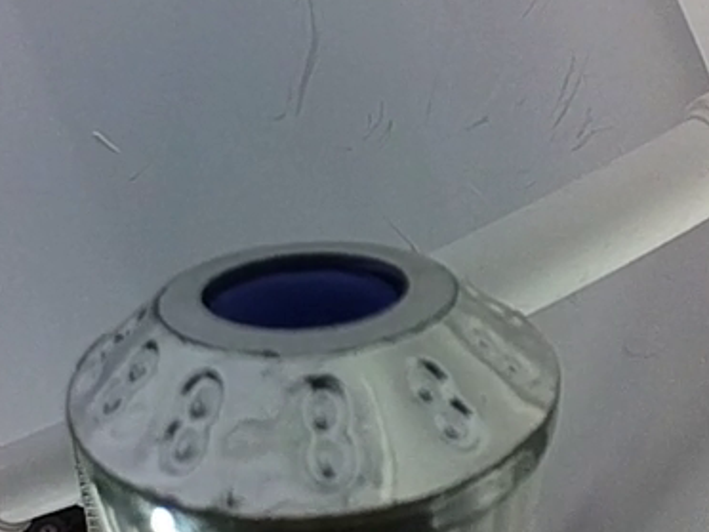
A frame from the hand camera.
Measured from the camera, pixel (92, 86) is 48.7 cm away.
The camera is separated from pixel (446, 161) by 48.5 cm.
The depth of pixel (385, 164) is 48.8 cm.
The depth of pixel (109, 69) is 48.4 cm.
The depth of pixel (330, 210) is 49.6 cm.
